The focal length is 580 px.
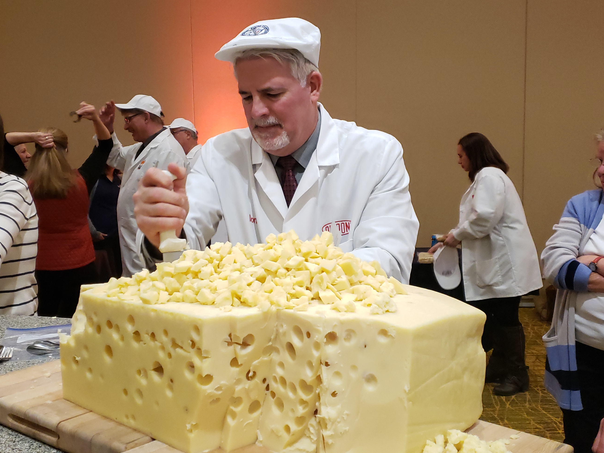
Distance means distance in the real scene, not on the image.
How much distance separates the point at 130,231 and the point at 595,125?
5066 millimetres

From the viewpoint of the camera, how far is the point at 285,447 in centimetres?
128

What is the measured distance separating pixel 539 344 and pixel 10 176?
4511mm

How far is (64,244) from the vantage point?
410 centimetres

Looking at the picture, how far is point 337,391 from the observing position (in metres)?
1.22

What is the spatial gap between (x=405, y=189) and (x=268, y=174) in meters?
0.52

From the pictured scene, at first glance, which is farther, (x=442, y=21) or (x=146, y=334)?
(x=442, y=21)

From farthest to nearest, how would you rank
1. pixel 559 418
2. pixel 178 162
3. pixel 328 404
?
pixel 178 162
pixel 559 418
pixel 328 404

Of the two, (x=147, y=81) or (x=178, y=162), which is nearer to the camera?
(x=178, y=162)

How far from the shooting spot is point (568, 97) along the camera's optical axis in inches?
255

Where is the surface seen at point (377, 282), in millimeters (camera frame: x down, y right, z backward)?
(131, 174, -1352)

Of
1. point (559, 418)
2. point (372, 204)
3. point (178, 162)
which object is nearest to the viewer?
point (372, 204)

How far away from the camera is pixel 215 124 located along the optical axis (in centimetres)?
726

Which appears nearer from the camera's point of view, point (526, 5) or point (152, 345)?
point (152, 345)

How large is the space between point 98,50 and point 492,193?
5332mm

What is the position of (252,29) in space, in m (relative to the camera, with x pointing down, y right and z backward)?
(-0.66, -0.17, -1.95)

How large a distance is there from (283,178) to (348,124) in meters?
0.36

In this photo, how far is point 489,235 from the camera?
171 inches

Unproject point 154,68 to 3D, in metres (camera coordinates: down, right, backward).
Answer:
(-1.97, -1.84, -7.25)

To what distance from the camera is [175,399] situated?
128cm

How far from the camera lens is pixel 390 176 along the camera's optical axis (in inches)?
84.5

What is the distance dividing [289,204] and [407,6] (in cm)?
529

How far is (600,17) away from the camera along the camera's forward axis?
20.6 feet
